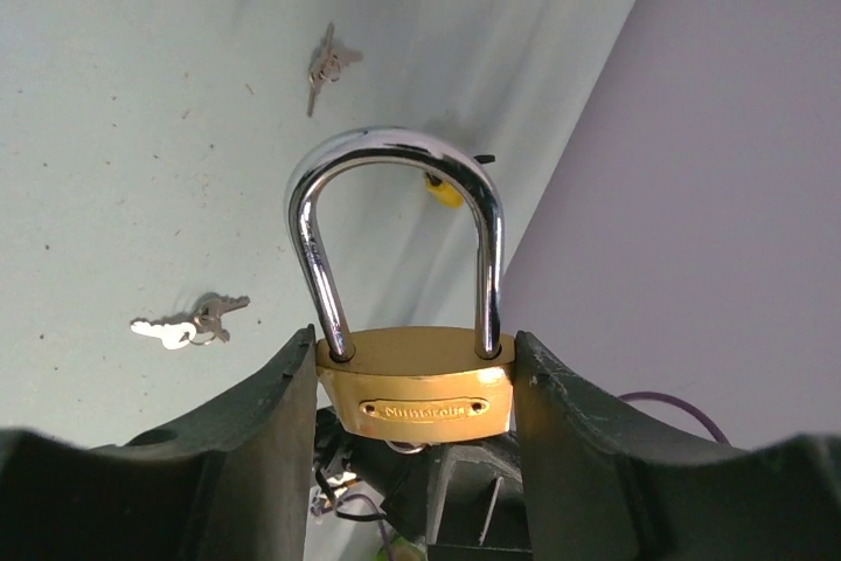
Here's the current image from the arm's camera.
Q1. Suppose someone at the camera is told the steel shackle is leftward of the key at <176, 333>. Were they told the truth?
[A] no
[B] yes
A1. A

Q2. To reach the key at <176, 333> starting at the brass padlock, which would be the wrong way to move in the image, right or left?
[A] left
[B] right
A2. B

Q3. If the gripper always grabs whichever remaining object is closest to the camera, would it grab the key at <176, 333> later than the steel shackle?
[A] yes
[B] no
A3. A

Q4. Cropping away the upper part of the picture bit by bit, which of the key at <176, 333> or the steel shackle is the last to remain?
[A] the steel shackle
[B] the key
A4. B

